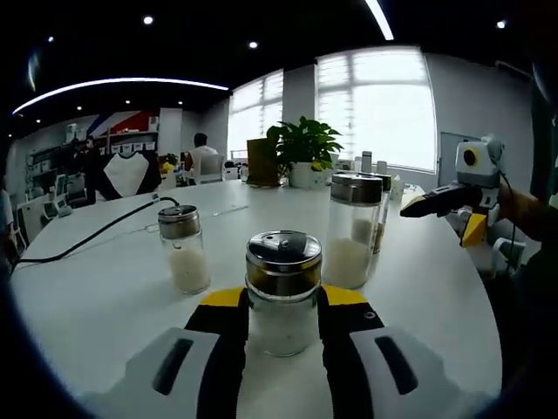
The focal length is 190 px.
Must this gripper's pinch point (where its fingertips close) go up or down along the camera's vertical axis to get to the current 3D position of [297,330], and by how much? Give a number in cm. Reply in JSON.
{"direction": "down", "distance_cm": 2.5}

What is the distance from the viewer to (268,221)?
41.0 centimetres

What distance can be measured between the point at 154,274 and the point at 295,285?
204mm

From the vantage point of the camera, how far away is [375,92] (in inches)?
71.84

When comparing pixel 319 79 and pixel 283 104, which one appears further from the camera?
pixel 283 104

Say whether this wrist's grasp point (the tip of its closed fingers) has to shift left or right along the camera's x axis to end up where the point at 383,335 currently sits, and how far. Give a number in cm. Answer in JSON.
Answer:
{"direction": "right", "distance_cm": 3.8}

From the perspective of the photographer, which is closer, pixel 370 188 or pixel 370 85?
pixel 370 188

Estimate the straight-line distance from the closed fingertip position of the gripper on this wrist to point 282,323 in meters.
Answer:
0.037

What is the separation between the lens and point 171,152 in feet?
12.993

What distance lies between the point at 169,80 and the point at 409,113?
3880 mm

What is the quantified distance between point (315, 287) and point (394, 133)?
2.373 m

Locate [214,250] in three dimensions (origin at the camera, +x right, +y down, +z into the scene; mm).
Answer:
(-110, 67, 263)

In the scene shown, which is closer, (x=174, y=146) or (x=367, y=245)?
(x=367, y=245)

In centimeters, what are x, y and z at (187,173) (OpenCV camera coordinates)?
(-148.0, -51.9, 247.9)

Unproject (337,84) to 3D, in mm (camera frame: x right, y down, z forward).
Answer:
(751, -1758, 2116)

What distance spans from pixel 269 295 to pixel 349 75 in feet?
9.242

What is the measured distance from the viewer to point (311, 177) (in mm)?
865

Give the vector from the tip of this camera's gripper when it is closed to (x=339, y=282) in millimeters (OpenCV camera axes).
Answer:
(61, 30, 56)

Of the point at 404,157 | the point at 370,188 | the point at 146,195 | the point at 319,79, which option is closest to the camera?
the point at 370,188

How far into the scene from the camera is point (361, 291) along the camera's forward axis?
17.5 centimetres

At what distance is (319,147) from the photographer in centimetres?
84.3

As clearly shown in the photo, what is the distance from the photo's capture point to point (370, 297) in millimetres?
165

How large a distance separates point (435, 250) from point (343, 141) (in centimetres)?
232.1

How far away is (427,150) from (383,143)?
59.1cm

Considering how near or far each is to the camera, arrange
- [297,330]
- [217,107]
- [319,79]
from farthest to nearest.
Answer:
[217,107] → [319,79] → [297,330]

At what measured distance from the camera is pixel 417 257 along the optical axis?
9.31 inches

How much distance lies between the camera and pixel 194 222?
159 millimetres
